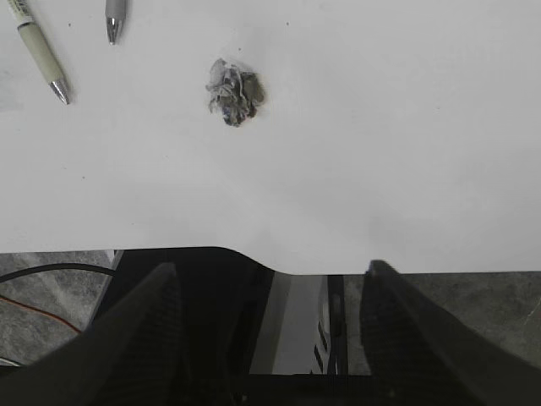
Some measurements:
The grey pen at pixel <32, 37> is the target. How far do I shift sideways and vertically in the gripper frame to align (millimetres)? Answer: left 150 and up 49
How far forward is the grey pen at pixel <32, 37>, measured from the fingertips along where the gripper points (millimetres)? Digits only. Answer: 194
